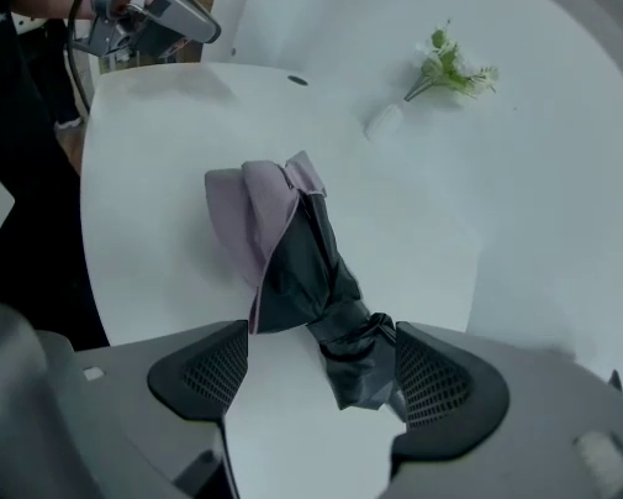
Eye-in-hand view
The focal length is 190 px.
<question>Can you tell how far point <307, 126> is from the camera?</question>
<answer>31.8 cm</answer>
<question>Is point <267, 292> in excess of 8 cm from the lens? (yes/no)</question>
<answer>Yes</answer>
<question>Estimate the camera's range to point <353, 71>.</question>
<answer>38.6 cm</answer>
<question>quick check: point <159, 152> or point <309, 253> closer to cam?</question>
<answer>Point <309, 253></answer>
<question>Which sits in front relative to the camera, point <222, 309> or point <383, 299>?</question>
<answer>Point <222, 309></answer>
<question>How far is point <309, 253> to point <159, 152>?</question>
<answer>22.5 cm</answer>
